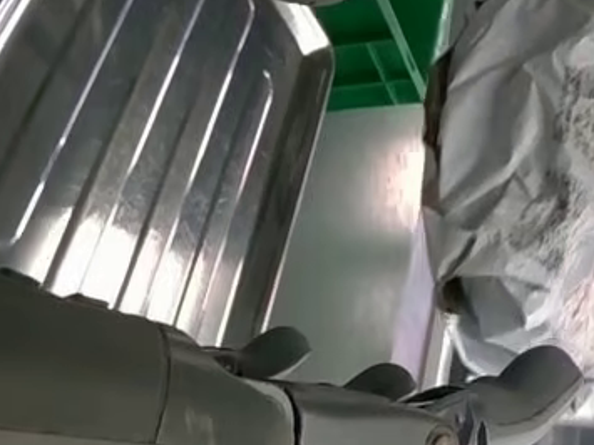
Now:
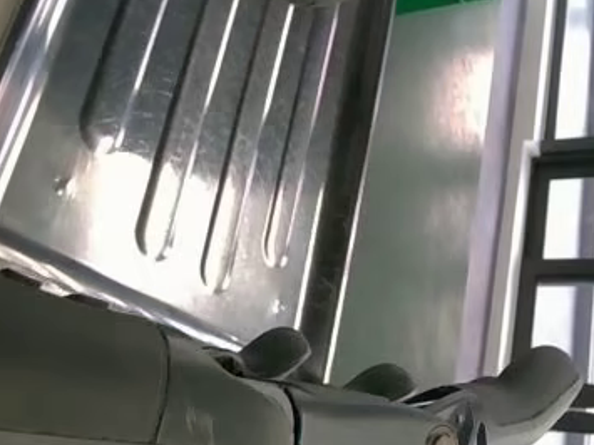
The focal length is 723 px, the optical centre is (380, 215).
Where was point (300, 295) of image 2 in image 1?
hidden
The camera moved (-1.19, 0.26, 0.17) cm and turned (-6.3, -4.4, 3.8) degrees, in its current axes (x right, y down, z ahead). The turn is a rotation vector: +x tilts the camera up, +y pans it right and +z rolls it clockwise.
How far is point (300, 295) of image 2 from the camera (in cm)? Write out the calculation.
Match in image 1: hidden, so can't triangulate
Depth ≈ 40.1 cm
